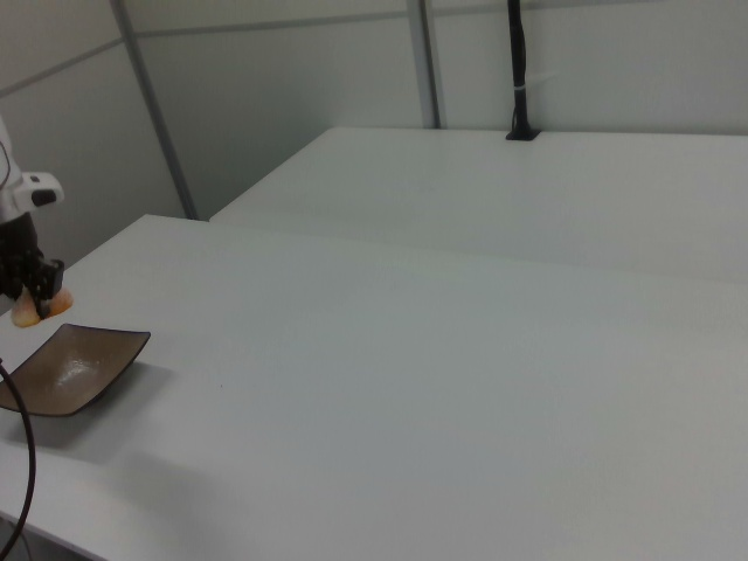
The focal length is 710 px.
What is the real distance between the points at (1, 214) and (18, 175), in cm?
5.8
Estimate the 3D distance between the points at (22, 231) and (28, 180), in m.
0.073
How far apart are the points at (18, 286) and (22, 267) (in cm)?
6.8
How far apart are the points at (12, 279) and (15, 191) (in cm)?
16.4
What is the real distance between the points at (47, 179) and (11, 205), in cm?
7.2
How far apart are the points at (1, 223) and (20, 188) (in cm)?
5.8
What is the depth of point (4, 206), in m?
0.964
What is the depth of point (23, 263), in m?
1.036
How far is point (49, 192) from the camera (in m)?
1.002
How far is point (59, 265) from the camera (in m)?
1.045
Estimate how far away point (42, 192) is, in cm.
99.6
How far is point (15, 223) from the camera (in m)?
0.995
